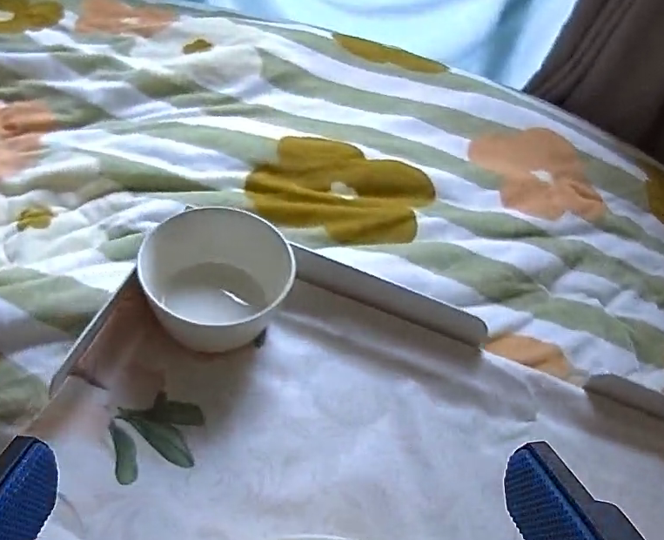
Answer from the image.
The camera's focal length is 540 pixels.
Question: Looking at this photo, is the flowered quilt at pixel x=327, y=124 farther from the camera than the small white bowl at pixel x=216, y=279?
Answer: yep

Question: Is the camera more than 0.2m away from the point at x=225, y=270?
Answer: yep

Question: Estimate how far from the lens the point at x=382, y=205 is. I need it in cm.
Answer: about 83.3cm

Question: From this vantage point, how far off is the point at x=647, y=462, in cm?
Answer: about 40.6cm

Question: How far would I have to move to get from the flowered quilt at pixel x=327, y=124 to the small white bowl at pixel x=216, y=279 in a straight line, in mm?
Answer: about 587mm

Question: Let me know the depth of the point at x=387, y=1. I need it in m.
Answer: about 1.356m

